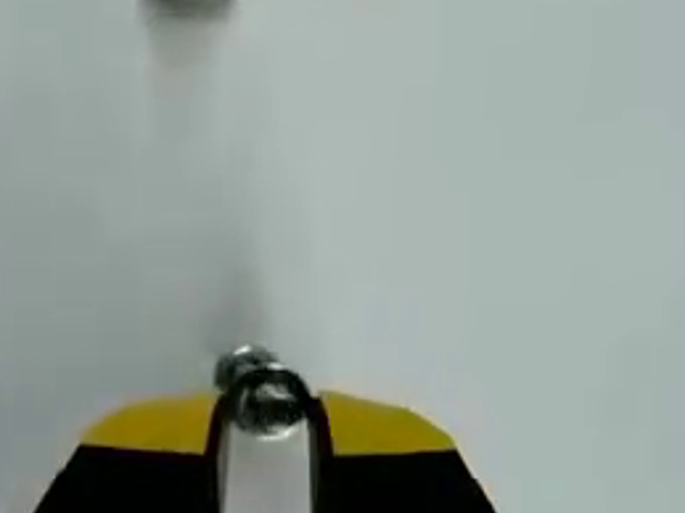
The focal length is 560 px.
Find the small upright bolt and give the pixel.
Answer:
[260, 392]

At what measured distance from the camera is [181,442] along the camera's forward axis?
3.48 inches

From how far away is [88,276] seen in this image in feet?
0.553

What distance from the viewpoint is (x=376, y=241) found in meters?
0.197

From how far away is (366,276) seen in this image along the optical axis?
0.195 meters

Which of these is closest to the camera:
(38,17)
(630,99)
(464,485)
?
(464,485)

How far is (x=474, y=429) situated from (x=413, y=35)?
0.153 m

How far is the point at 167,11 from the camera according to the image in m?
0.181

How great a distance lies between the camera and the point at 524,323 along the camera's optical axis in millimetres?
213

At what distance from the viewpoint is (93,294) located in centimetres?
16.9

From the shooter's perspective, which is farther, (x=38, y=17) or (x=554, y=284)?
(x=554, y=284)

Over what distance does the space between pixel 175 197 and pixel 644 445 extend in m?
0.236

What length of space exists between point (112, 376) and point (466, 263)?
13.0cm

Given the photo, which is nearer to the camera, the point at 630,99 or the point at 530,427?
the point at 530,427

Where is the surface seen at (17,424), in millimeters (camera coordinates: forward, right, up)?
(158, -103, -61)

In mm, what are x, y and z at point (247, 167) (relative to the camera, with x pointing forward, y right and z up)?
(186, -32, 30)

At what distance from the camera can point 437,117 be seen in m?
0.207

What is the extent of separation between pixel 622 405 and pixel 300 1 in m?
0.222
